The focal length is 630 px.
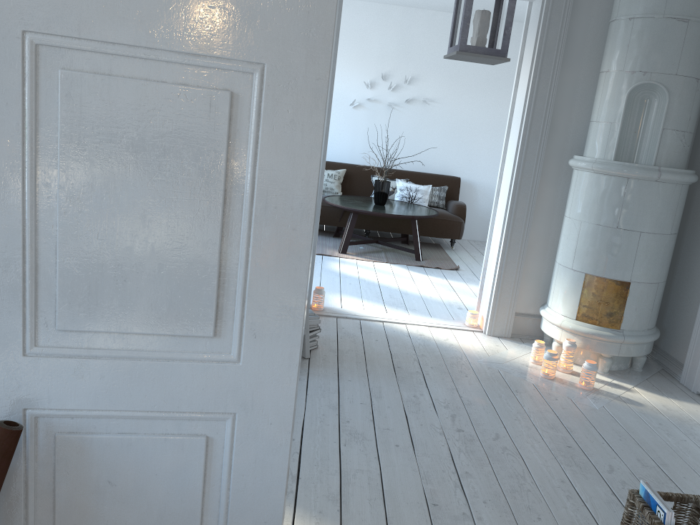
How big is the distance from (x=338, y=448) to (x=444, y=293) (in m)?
3.04

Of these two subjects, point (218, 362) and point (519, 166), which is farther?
point (519, 166)

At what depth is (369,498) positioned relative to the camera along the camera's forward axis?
8.02 feet

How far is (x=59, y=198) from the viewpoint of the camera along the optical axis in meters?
1.19

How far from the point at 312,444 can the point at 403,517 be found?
593 millimetres

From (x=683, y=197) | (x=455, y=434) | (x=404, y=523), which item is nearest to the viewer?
(x=404, y=523)

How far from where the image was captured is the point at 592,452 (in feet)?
9.90

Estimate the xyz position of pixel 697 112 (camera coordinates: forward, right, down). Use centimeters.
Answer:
(385, 211, -91)

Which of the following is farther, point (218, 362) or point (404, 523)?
point (404, 523)

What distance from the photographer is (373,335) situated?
4293 millimetres

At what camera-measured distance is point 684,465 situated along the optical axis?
2.99 metres

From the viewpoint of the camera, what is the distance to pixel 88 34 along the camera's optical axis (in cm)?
113

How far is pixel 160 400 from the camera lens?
1.32 meters

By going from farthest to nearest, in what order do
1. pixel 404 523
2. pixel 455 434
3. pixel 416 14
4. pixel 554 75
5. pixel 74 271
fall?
pixel 416 14
pixel 554 75
pixel 455 434
pixel 404 523
pixel 74 271

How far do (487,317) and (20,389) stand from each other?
373cm

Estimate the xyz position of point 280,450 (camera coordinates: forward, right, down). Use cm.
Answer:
(140, -15, 42)

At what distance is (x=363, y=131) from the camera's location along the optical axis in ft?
26.9

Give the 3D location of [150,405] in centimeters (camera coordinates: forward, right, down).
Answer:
(132, -41, 30)

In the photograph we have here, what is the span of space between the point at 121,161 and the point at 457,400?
2.62 meters

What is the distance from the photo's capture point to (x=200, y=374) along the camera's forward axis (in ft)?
4.33

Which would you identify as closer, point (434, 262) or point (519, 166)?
point (519, 166)

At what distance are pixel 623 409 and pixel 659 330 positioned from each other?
1221 millimetres

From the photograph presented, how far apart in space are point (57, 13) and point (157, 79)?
19cm
